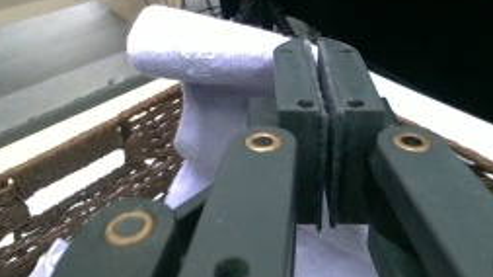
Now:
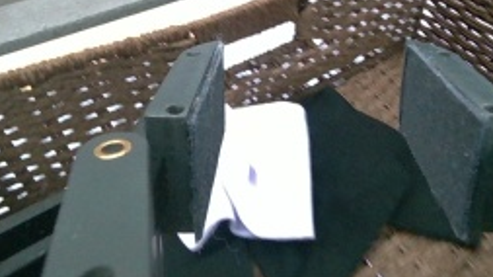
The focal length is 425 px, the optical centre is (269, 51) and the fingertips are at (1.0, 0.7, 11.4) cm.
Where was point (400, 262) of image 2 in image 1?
out of view
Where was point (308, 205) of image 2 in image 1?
out of view
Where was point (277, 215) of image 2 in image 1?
out of view
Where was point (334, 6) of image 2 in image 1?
[160, 128]
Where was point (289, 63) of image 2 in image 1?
[124, 186]
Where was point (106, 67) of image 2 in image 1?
out of view
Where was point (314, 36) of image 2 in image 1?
[146, 157]
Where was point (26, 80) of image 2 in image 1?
out of view
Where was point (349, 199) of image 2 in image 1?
out of view
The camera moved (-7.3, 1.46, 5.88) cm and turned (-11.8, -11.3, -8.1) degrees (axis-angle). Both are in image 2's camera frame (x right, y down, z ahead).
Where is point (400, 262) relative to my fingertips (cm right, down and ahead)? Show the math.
In image 1: out of view, so can't triangulate
Depth by eye ≈ 26.1 cm
Right of the camera ≈ 8.1 cm
Down from the camera ≈ 13.1 cm
Offset = (right, down, depth) − fingertips = (8.1, 13.1, 26.1) − (1.0, 0.7, 11.4) = (7.1, 12.4, 14.7) cm
If I closed now, would that point be between the fingertips? no
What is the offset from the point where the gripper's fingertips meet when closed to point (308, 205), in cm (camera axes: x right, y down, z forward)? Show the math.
In image 1: out of view, so can't triangulate
Depth by eye ≈ 25.3 cm
Right of the camera ≈ 2.4 cm
Down from the camera ≈ 9.3 cm
Offset = (right, down, depth) − fingertips = (2.4, 9.3, 25.3) − (1.0, 0.7, 11.4) = (1.4, 8.6, 13.9) cm
If I closed now, would that point be between the fingertips? no
